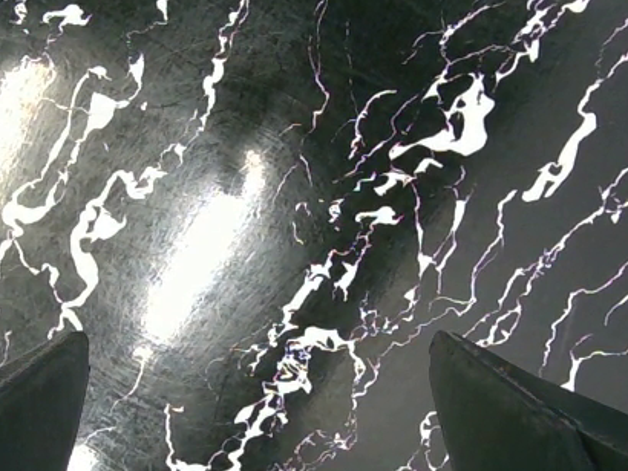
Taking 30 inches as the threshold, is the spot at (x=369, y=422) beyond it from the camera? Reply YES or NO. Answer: NO
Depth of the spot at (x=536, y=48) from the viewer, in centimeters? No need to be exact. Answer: Maybe 31 centimeters.
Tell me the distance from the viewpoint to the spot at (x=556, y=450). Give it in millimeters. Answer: Close to 87 millimeters.
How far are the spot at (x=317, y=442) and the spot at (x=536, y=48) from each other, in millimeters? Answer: Best guess: 249 millimeters.
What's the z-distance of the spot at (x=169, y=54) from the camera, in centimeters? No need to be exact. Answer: It's about 30 centimeters away.
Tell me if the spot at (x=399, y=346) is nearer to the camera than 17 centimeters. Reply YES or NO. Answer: NO
